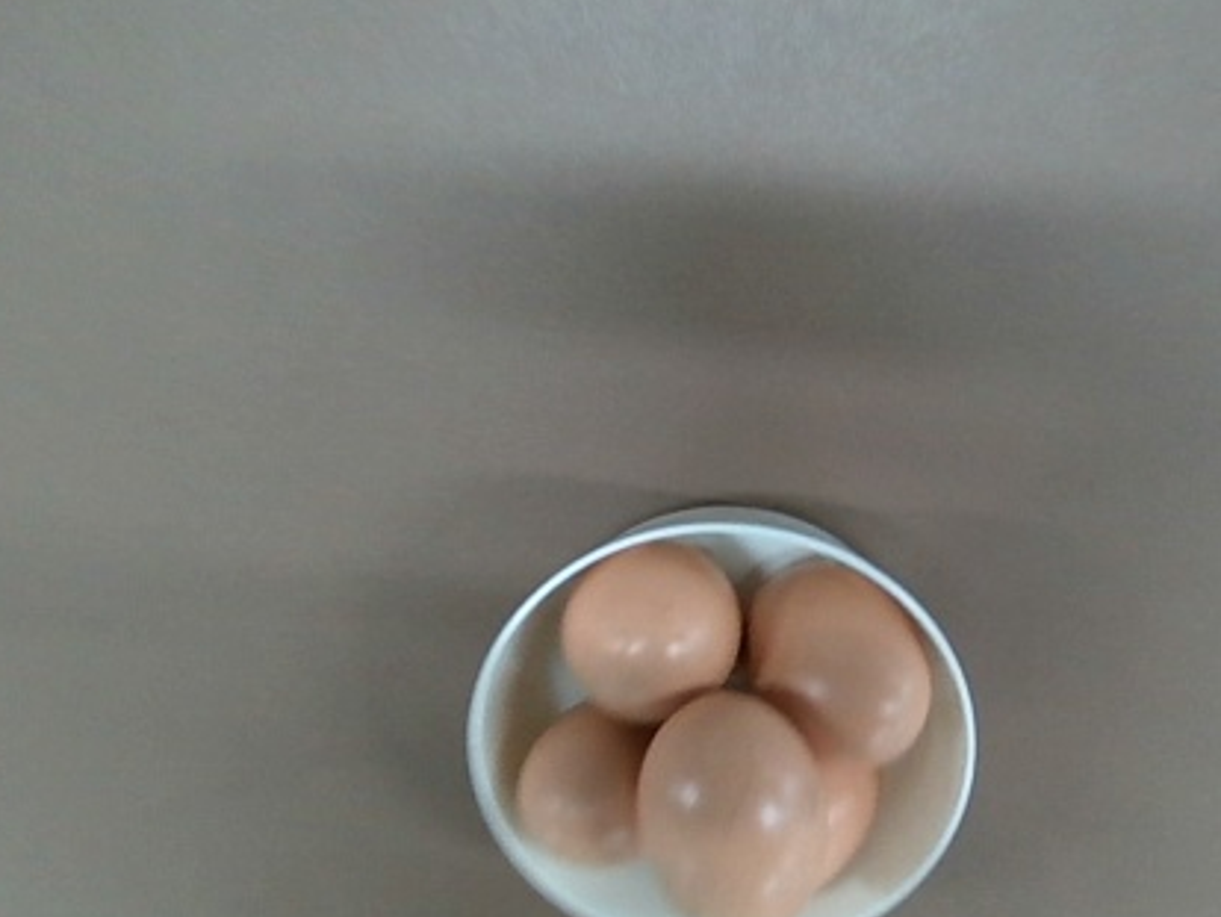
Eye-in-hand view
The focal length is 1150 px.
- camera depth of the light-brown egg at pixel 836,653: 25.8 centimetres.
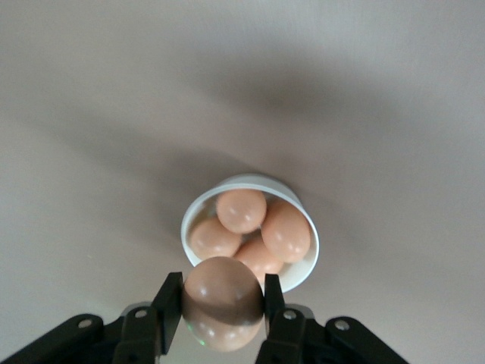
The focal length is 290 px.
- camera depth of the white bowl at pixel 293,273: 26.8 centimetres.
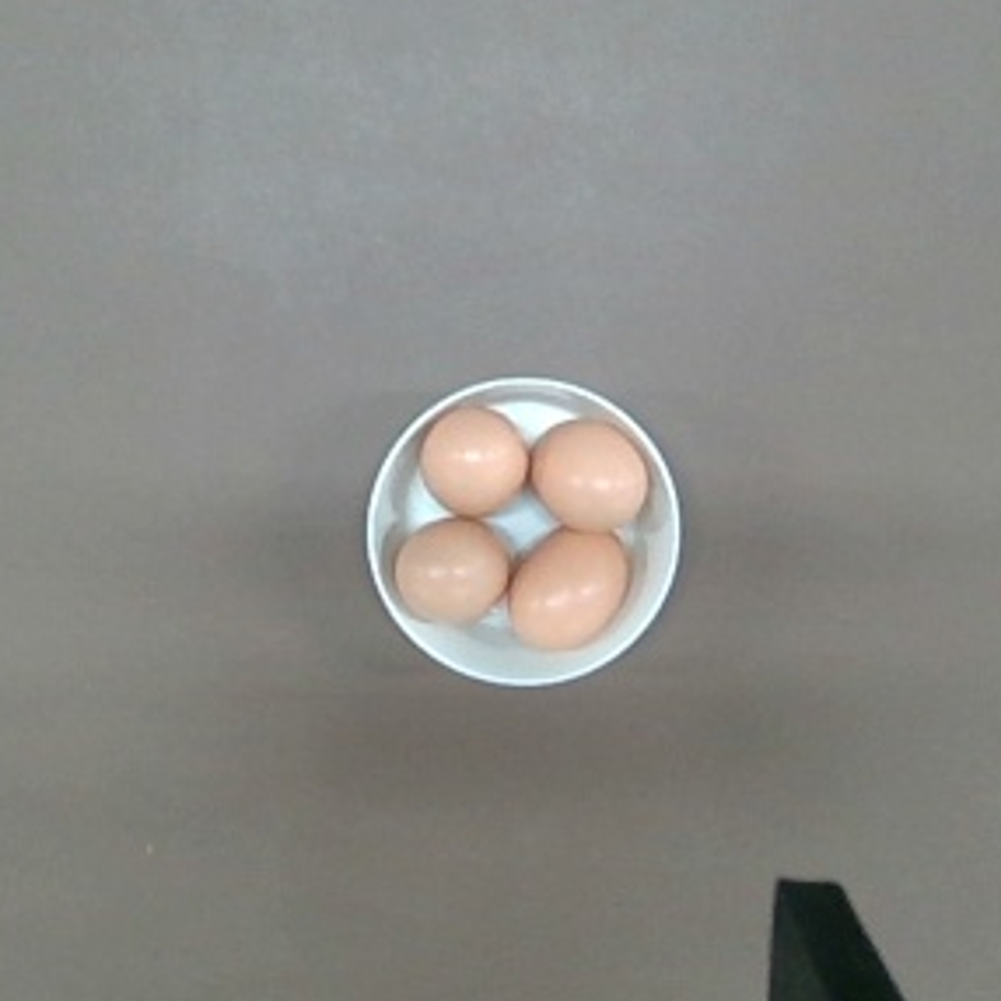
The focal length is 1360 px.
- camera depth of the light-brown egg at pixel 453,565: 51.5 centimetres.
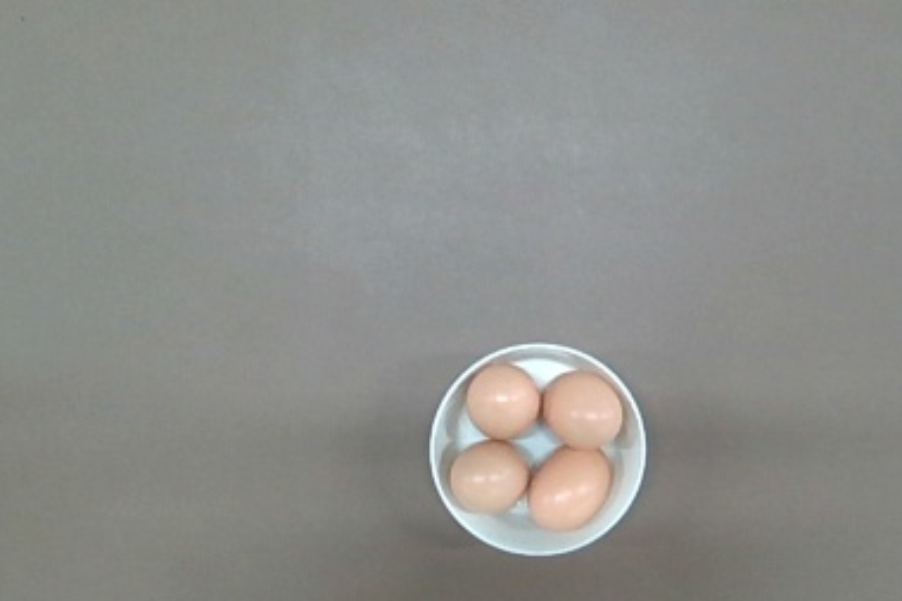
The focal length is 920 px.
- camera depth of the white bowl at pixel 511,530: 52.0 centimetres.
